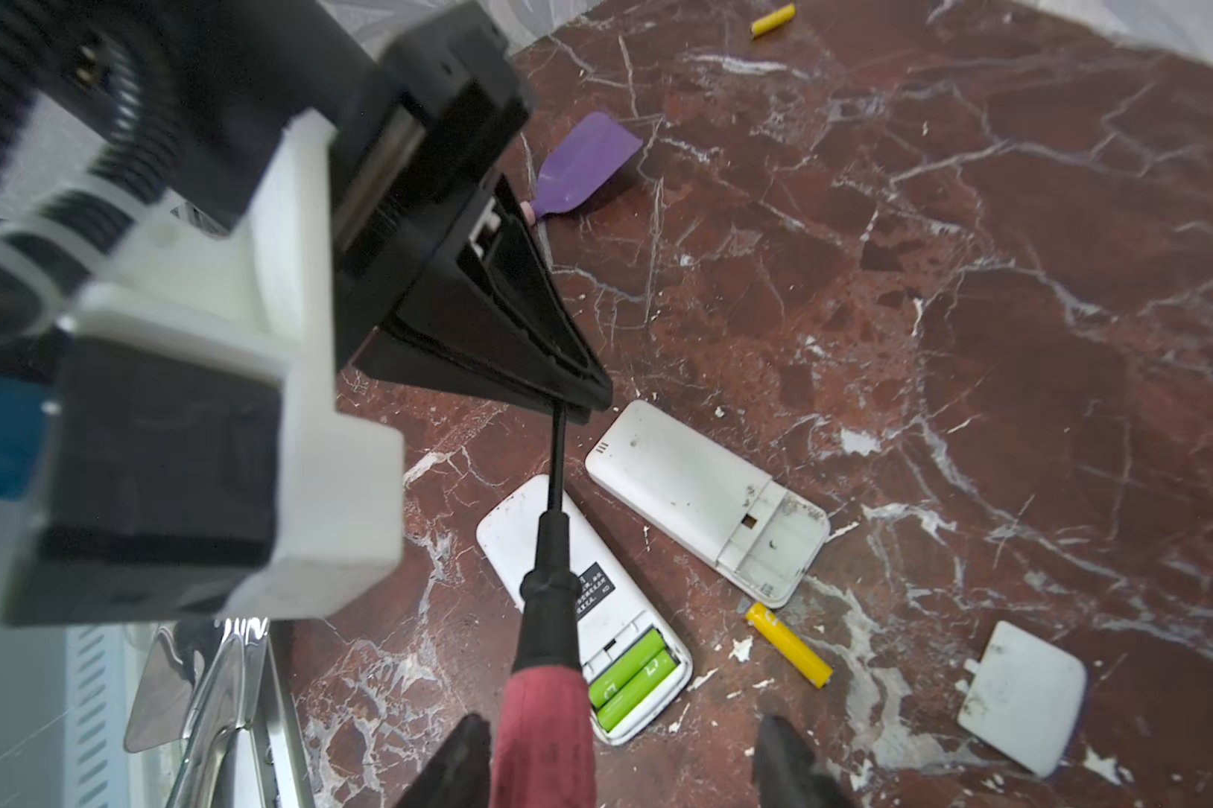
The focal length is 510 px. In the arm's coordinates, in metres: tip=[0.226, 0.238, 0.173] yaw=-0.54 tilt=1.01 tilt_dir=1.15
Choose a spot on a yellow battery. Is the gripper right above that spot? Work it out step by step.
Yellow battery: at (801, 656)
Spot straight below the gripper: (678, 755)
Gap right in the picture ≈ 0.060 m
Gap up in the picture ≈ 0.036 m
Picture right, in the arm's axes = (cos(yaw), sin(yaw)) = (cos(-0.54), sin(-0.54)) = (0.858, -0.514)
Picture up, in the arm's axes = (-sin(yaw), cos(yaw)) = (0.514, 0.858)
Move = gap right * picture right + gap up * picture up = 0.060 * (0.858, -0.514) + 0.036 * (0.514, 0.858) = (0.070, 0.000) m
New position = tip + move = (0.226, 0.238) + (0.070, 0.000) = (0.296, 0.238) m
Length of the move = sqrt(0.070^2 + 0.000^2) = 0.070 m
Lined up (within 0.02 m)? 0.070 >= 0.02, so no
